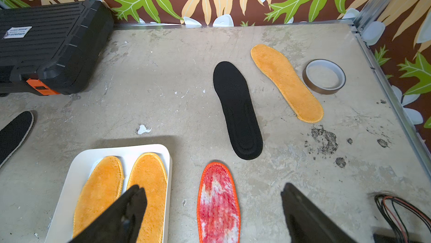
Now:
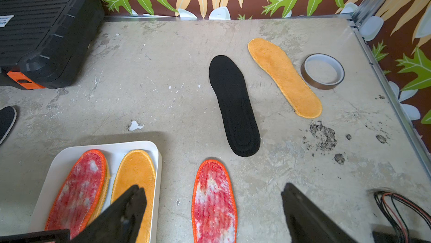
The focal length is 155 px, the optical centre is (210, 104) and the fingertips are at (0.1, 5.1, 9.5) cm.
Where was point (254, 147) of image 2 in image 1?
[256, 150]
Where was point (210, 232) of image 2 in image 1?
[215, 231]
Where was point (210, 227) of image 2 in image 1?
[214, 227]
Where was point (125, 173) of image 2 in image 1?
[137, 175]
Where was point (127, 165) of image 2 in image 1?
[139, 167]
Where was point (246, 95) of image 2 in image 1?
[248, 100]
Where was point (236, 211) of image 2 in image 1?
[240, 212]
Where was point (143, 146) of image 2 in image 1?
[154, 149]
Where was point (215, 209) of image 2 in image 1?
[219, 210]
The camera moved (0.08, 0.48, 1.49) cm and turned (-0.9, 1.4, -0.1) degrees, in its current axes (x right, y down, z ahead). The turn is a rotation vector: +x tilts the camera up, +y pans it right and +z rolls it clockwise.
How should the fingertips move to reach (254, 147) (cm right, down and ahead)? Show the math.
Same point in image 1: (256, 150)
Lens distortion: small
Corrected for the turn = (256, 150) rotated by (0.9, -1.4, 0.1) degrees = (252, 147)
Disparity in x = 252 - 254 = -2 px, too small to triangulate
Depth ≈ 29.3 cm
Right of the camera ≈ 8.3 cm
Down from the camera ≈ 7.6 cm
Offset = (right, down, depth) - fingertips = (8.3, 7.6, 29.3) - (0.1, 5.1, 9.5) = (8.2, 2.5, 19.8) cm
Between the fingers? no
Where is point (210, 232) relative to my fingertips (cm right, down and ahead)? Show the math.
Same point in image 1: (215, 231)
Lens distortion: small
Corrected for the turn = (215, 231) rotated by (0.9, -1.4, 0.1) degrees = (211, 227)
Disparity in y = 227 - 232 = -5 px, too small to triangulate
Depth ≈ 24.2 cm
Right of the camera ≈ 0.1 cm
Down from the camera ≈ 18.6 cm
Offset = (right, down, depth) - fingertips = (0.1, 18.6, 24.2) - (0.1, 5.1, 9.5) = (0.0, 13.5, 14.7) cm
Between the fingers? no
